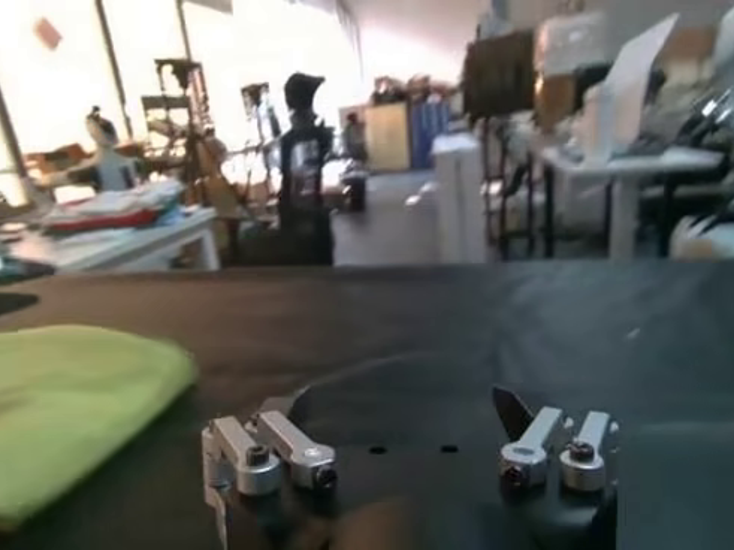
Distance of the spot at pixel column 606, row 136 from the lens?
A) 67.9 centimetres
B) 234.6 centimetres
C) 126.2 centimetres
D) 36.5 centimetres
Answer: C
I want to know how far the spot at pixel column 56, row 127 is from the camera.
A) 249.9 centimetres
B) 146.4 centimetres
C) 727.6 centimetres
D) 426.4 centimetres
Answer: D
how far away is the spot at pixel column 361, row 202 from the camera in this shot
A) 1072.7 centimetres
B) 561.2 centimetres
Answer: B
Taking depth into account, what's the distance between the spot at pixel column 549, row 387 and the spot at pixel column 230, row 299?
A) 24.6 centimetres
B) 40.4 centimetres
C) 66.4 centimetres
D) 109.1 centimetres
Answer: B
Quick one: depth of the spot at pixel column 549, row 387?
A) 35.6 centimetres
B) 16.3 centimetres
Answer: A
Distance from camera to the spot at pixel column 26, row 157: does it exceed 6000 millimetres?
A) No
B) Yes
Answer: A
